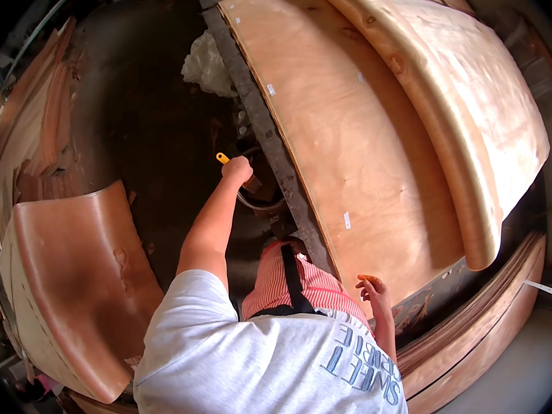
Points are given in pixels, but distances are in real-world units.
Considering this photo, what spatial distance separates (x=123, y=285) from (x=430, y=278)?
1842 millimetres

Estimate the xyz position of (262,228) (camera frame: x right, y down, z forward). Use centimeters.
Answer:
(-8.3, 13.0, 126.0)

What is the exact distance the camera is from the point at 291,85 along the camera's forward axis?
0.526 metres

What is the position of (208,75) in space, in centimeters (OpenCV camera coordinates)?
(-40.9, -79.6, 105.3)

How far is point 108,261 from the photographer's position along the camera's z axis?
1212 mm

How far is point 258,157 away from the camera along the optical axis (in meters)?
0.631

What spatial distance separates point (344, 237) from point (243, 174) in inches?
12.21

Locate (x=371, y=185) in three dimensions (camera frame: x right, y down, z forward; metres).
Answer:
(0.262, -0.059, 0.538)

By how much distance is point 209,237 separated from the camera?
34.7 cm

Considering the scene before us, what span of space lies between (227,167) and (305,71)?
1.180 feet

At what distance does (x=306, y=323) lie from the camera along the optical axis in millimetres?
237

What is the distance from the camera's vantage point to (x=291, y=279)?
0.456 metres

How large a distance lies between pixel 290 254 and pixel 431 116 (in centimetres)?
59.0

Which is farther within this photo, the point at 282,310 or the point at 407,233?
the point at 407,233

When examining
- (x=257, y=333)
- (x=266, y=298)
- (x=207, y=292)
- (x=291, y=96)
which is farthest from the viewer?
(x=291, y=96)

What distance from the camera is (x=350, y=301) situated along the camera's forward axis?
42.5 cm

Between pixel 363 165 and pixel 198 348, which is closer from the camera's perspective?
pixel 198 348

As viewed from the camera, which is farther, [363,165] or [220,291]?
[363,165]

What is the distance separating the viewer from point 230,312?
0.227 metres

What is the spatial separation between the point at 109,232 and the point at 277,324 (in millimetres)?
1596

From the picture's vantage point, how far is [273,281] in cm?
49.1

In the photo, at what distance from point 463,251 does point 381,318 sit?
0.530 metres

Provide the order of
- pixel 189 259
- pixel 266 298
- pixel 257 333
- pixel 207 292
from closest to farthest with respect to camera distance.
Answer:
pixel 257 333
pixel 207 292
pixel 189 259
pixel 266 298
